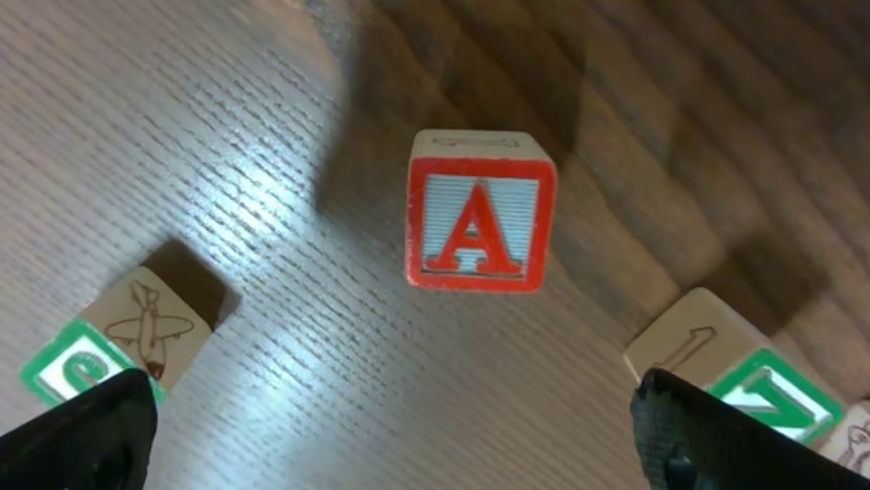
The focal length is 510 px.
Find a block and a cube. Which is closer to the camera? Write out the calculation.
Block: at (484, 178), depth ~ 10.2 cm
Cube: at (141, 330), depth ~ 13.5 cm
Depths: 10.2 < 13.5
Answer: block
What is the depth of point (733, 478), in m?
0.065
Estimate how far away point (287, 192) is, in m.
0.140
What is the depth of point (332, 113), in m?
0.131
